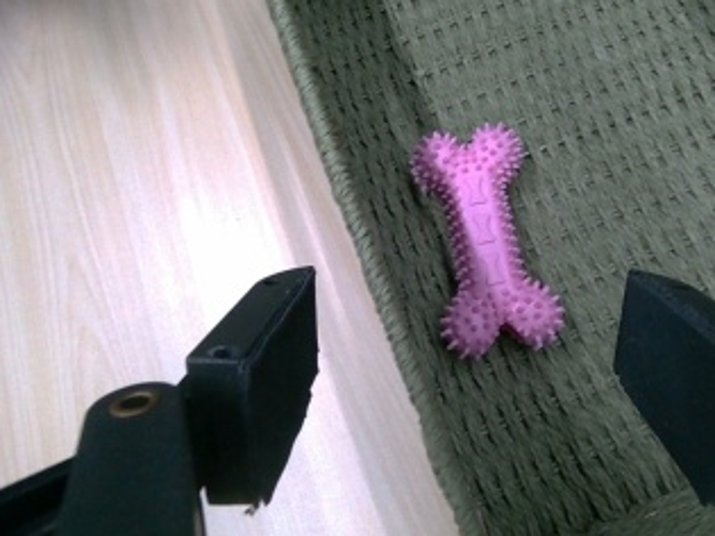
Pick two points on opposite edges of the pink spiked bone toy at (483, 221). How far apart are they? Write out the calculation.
Actual size ≈ 9.2 cm
Edges: (469, 145), (503, 326)
Size in pixels = √((503 − 469)² + (326 − 145)²) = 184 px
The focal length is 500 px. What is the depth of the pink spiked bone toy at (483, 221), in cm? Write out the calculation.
Depth = focal length × actual size / size in pixels = 500 × 9.2 / 184 = 25.0 cm
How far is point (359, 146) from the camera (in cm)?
28.7
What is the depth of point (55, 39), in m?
0.336
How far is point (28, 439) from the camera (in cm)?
26.3
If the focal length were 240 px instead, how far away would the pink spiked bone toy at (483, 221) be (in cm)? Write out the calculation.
Depth = focal length × actual size / size in pixels = 240 × 9.2 / 184 = 12.0 cm
